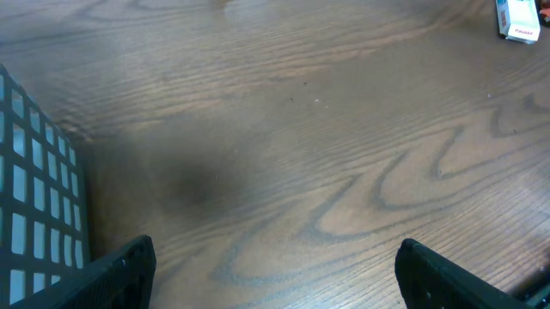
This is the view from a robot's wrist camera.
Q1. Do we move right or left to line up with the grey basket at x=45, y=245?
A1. left

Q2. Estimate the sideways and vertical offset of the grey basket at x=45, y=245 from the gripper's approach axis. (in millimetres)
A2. left: 168 millimeters, down: 76 millimeters

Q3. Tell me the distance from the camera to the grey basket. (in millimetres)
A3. ~201 millimeters

